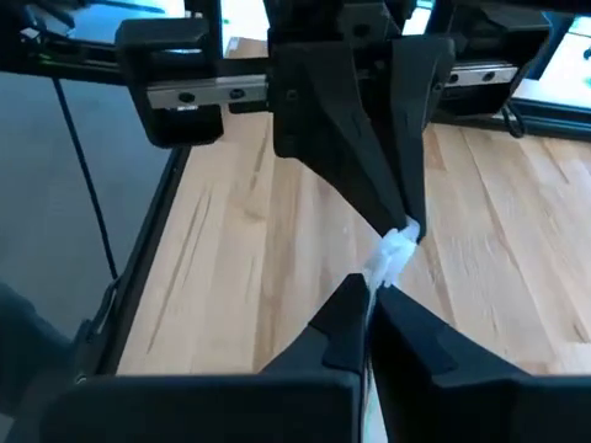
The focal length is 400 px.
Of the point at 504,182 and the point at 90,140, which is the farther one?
the point at 90,140

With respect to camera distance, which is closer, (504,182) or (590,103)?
(504,182)

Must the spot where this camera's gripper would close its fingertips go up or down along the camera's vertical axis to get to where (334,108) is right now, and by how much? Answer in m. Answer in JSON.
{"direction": "up", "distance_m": 0.060}

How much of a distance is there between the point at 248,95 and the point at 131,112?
1.754m

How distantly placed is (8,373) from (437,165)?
623 mm

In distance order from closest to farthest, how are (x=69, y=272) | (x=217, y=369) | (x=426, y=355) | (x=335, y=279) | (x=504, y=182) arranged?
(x=426, y=355) → (x=217, y=369) → (x=335, y=279) → (x=504, y=182) → (x=69, y=272)

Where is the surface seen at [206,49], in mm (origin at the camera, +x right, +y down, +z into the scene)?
(-35, -67, 159)

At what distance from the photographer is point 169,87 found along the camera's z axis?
16.6 cm

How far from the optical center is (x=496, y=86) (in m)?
0.191

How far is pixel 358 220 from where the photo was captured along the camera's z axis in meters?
0.426

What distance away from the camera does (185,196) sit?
0.426m

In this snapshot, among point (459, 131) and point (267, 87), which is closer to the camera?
point (267, 87)

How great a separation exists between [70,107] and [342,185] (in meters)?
1.898

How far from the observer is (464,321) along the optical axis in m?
0.352

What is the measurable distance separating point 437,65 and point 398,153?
4.9 cm

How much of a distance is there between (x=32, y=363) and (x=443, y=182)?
1.961ft

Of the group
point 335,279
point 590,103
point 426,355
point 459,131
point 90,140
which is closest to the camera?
point 426,355

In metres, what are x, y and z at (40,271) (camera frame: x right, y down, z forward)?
(-0.727, 0.143, 1.197)

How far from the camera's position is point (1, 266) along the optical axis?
1.200 m

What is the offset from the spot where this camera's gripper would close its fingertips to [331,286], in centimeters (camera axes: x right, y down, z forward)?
(1.4, 4.1, 25.9)

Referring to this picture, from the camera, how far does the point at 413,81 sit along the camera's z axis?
0.153 metres

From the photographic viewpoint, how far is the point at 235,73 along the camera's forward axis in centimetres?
16.7

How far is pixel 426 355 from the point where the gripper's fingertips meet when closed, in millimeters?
46

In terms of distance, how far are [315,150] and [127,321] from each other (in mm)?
243

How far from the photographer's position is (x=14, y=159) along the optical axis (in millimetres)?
1504

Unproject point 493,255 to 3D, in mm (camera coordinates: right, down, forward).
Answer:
(213, 36, 410)

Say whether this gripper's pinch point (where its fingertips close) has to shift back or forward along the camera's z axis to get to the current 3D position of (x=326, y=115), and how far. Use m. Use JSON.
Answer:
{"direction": "forward", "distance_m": 0.036}
